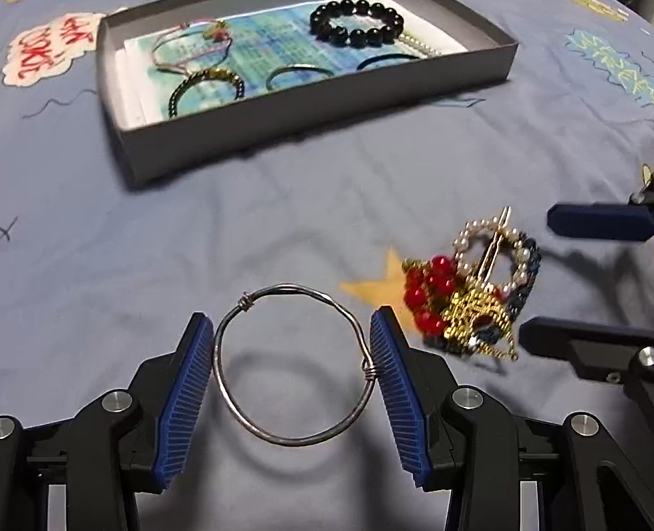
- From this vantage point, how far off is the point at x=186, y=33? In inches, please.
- Close to 11.8 inches.
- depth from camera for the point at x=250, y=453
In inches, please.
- 5.3 inches, roughly.
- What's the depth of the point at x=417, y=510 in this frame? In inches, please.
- It's about 5.2 inches away.
